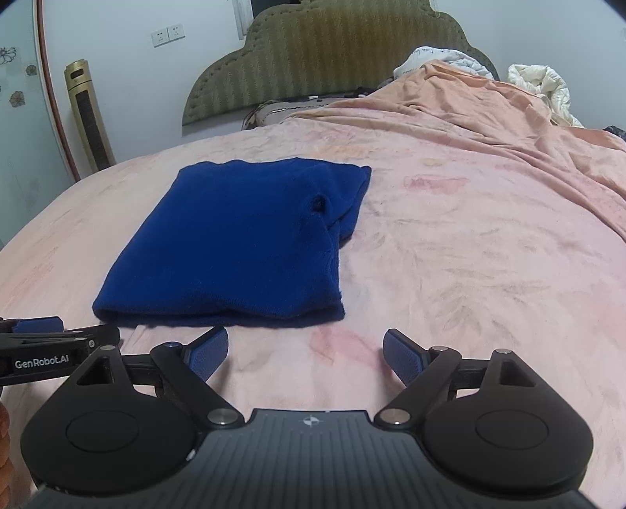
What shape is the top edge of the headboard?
Curved and scalloped

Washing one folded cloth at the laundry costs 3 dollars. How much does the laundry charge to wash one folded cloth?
The laundry charges 3 dollars to wash one folded cloth.

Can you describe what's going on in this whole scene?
A black gripper with blue-padded jaws is in front of a bed covered in a pale pink sheet. A folded blue cloth lies on the bed, with rumpled peach and white fabrics further back. Behind them are a padded headboard and a white wall.

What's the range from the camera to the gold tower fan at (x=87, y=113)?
94.0 centimeters.

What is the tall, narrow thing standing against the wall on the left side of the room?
It looks like a gold-coloured tower fan or heater with a dark front panel.

